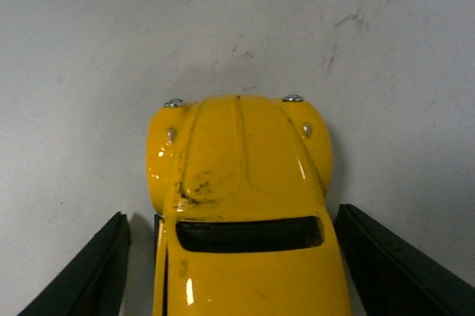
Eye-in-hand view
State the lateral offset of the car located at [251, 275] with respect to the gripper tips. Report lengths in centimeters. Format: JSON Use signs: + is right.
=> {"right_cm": 0.5}
